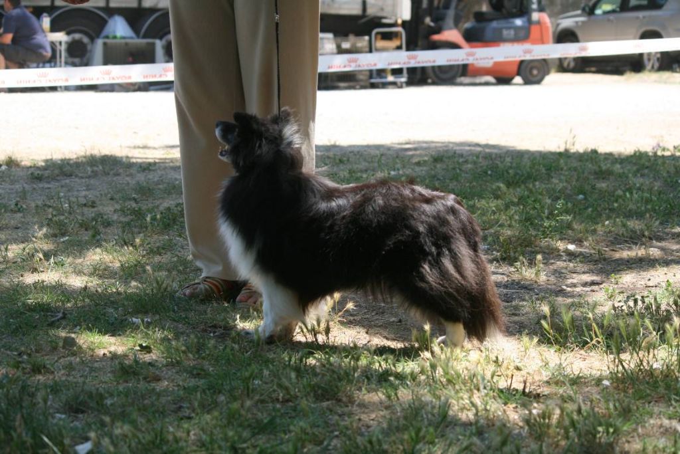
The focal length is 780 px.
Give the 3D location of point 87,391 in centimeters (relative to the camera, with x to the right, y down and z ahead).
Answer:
(-94, 62, 292)

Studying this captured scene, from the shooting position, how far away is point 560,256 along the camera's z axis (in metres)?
4.97

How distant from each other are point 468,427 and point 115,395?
1.31 meters

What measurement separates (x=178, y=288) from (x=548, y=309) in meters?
2.06

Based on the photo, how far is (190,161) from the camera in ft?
13.9

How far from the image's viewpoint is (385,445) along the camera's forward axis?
8.25 feet

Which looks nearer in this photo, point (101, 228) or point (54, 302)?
point (54, 302)

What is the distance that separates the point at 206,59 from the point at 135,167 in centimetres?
411

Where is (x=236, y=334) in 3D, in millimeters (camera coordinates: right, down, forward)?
(-484, 504, 3648)

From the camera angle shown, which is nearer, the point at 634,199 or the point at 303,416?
the point at 303,416

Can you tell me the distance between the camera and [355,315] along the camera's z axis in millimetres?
4152

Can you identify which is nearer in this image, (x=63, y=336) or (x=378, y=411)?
(x=378, y=411)

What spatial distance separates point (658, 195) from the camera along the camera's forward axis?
241 inches

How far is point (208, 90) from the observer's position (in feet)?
13.5

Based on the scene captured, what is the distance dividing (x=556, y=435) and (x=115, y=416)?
152 centimetres

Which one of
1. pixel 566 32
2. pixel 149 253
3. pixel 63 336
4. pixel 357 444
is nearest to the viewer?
pixel 357 444

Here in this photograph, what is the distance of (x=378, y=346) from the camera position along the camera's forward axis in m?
3.62

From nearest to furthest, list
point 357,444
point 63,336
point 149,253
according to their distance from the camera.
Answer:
point 357,444 → point 63,336 → point 149,253

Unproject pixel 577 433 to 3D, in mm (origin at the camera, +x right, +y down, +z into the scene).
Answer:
(773, 672, 2533)

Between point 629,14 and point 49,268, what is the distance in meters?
20.0

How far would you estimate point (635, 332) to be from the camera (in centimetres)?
332

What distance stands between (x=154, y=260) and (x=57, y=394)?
2.10m

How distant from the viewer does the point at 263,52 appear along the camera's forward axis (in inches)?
153
